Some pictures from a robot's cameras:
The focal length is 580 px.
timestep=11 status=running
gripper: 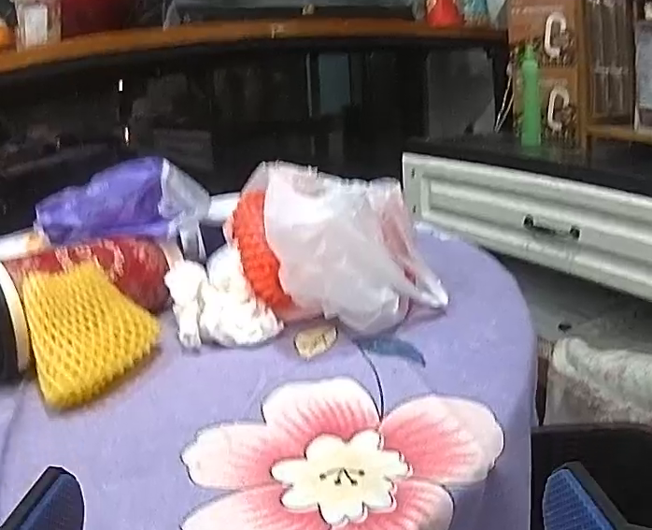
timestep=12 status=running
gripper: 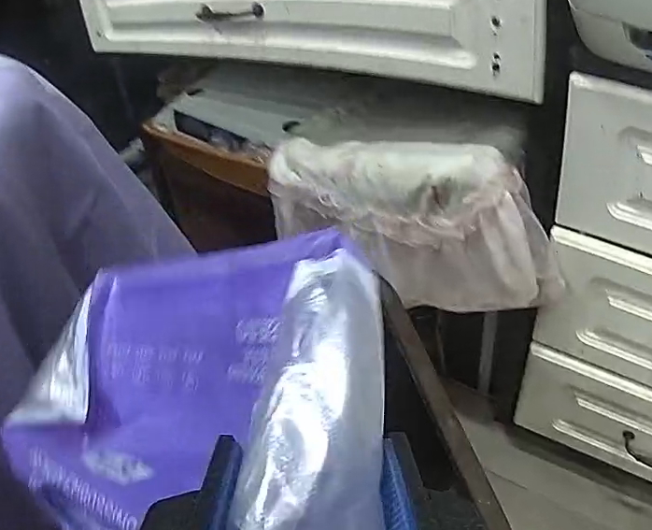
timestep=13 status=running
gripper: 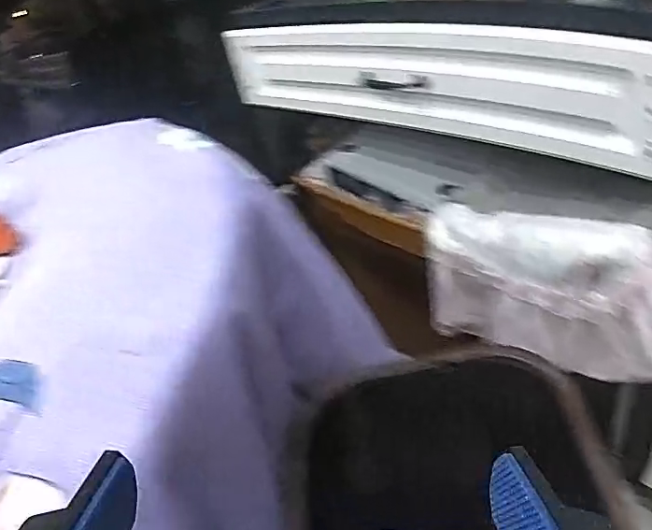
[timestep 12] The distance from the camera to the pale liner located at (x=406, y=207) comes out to 654 millimeters.
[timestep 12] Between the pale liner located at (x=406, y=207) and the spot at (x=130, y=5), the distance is 546 millimeters.
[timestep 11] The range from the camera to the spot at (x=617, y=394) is 792 millimeters.
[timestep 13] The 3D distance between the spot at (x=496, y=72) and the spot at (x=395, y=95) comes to 172 millimeters.
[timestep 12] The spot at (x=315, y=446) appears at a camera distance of 105 millimeters.
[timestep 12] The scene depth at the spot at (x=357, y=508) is 104 millimeters.
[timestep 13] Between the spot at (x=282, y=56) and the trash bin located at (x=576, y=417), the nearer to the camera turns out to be the trash bin located at (x=576, y=417).
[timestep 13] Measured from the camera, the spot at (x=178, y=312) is 259 millimeters away.
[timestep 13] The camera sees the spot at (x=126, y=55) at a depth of 1654 millimeters.
